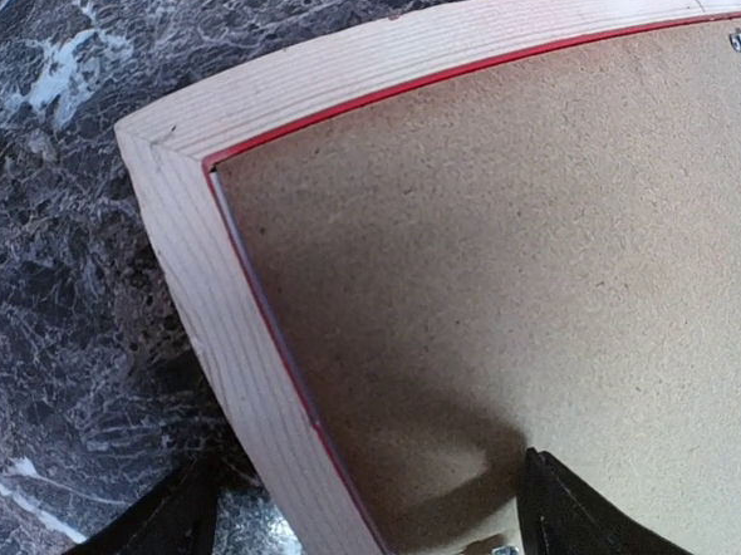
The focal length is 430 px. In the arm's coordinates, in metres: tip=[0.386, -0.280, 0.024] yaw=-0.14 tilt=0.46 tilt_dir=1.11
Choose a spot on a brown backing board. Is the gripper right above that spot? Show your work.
Brown backing board: at (509, 256)
Spot straight below the gripper: (366, 481)
Gap right in the picture ≈ 0.034 m
Gap up in the picture ≈ 0.052 m
Picture right, in the arm's axes = (cos(yaw), sin(yaw)) = (cos(-0.14), sin(-0.14)) = (0.990, -0.140)
Picture up, in the arm's axes = (-sin(yaw), cos(yaw)) = (0.140, 0.990)
Move = gap right * picture right + gap up * picture up = 0.034 * (0.990, -0.140) + 0.052 * (0.140, 0.990) = (0.041, 0.047) m
Goal = tip + move = (0.386, -0.280) + (0.041, 0.047) = (0.427, -0.233) m
Length of the move = sqrt(0.041^2 + 0.047^2) = 0.062 m
Lined up (within 0.02 m)? 0.062 >= 0.02, so no
